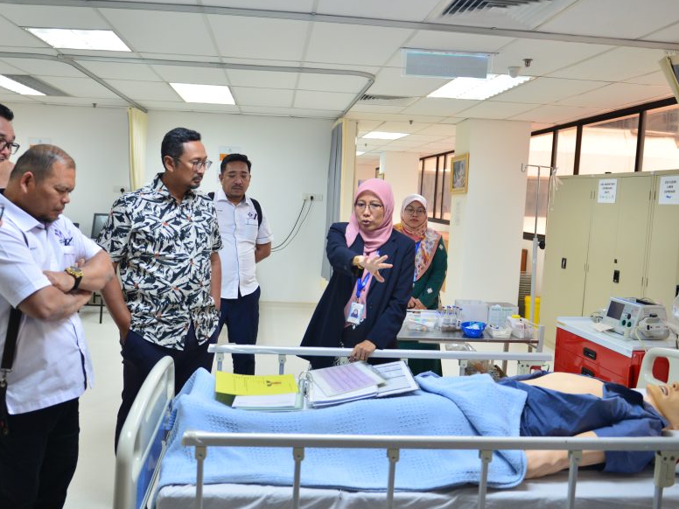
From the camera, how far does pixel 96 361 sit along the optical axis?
429 centimetres

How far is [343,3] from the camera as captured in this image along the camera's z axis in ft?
9.55

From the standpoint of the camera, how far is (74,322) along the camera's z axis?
171 cm

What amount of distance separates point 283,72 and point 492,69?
1798 mm

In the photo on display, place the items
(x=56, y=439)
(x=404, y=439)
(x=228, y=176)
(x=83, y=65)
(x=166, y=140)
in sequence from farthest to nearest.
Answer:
(x=83, y=65)
(x=228, y=176)
(x=166, y=140)
(x=56, y=439)
(x=404, y=439)

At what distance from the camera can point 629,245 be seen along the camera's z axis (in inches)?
176

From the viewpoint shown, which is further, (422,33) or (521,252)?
(521,252)

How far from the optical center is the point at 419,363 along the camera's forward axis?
3.30 metres

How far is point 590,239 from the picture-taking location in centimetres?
489

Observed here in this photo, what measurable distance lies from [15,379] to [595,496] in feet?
6.26

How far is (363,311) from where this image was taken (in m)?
2.40

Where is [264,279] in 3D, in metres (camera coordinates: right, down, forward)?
(-1.11, 0.36, 7.28)

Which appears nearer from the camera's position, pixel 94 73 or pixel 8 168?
pixel 8 168

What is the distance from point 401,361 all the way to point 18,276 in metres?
1.52

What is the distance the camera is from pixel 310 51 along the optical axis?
3.85 meters

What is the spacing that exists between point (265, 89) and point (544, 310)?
12.5 feet

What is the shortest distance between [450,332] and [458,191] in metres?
3.95

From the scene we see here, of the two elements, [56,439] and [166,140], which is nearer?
[56,439]

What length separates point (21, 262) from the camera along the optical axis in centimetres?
146

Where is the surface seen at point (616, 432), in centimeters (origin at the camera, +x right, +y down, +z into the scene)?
(98, 63, 188)

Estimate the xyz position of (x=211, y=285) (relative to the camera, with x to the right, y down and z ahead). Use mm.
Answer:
(-640, 154, 2442)

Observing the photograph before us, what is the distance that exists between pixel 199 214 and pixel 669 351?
2454 millimetres

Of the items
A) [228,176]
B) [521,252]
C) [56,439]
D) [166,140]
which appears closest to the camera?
[56,439]
